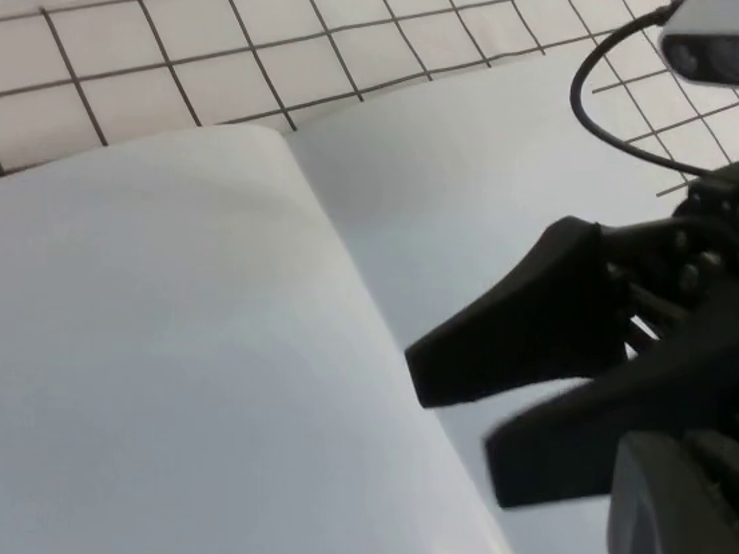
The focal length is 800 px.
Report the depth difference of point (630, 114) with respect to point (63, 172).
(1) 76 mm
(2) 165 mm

2

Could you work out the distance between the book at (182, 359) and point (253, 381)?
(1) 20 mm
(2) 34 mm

2

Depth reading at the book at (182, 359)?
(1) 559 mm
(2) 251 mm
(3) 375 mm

3

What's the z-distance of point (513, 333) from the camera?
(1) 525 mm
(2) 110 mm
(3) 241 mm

3

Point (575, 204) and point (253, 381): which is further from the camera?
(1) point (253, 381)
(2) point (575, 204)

2

